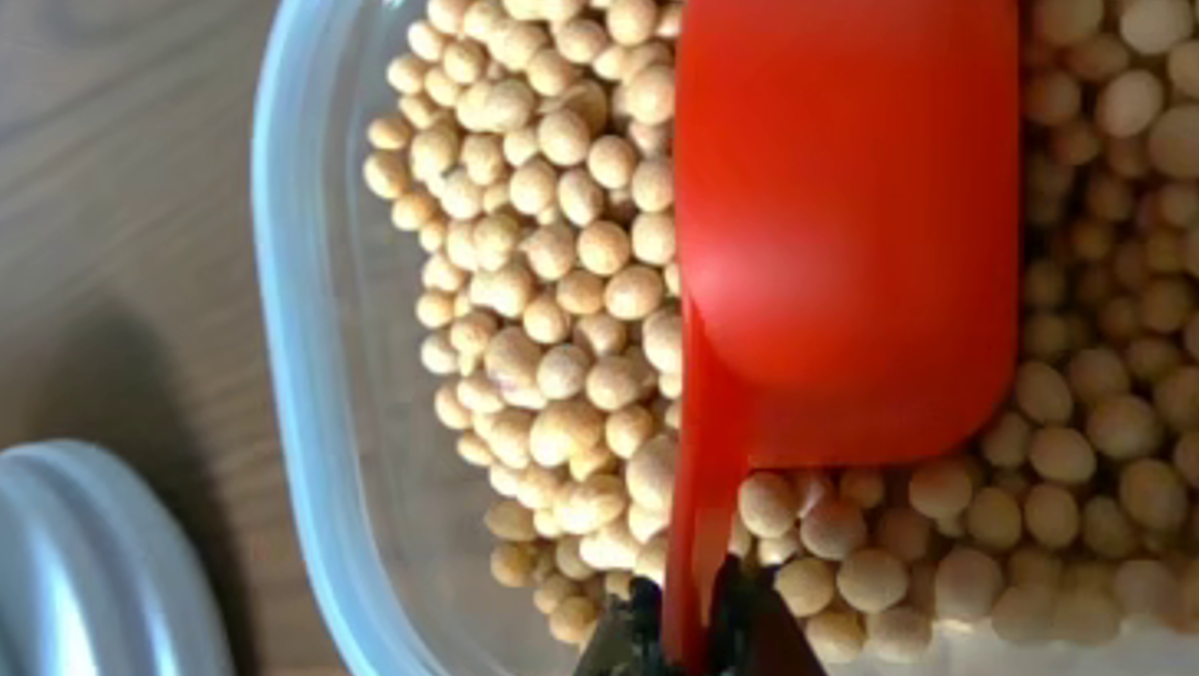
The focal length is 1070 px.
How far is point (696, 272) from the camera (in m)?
0.10
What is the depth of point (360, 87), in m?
0.14
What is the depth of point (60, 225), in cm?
33.3
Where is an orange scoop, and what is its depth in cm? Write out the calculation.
Position in the image: (848, 74)
Edge pixels: (682, 278), (1014, 287)
Size in pixels = √((1014 − 682)² + (287 − 278)²) = 332 px
True size ≈ 3.1 cm
Depth = focal length × true size / size in pixels = 1070 × 3.1 / 332 = 10.0 cm
